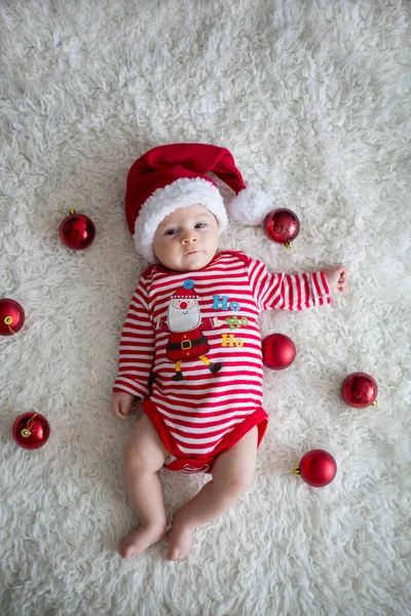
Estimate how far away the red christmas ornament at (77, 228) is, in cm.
125.9
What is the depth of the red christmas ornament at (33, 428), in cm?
121.0
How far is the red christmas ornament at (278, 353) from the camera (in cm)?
124.3
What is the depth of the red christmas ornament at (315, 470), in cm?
120.5
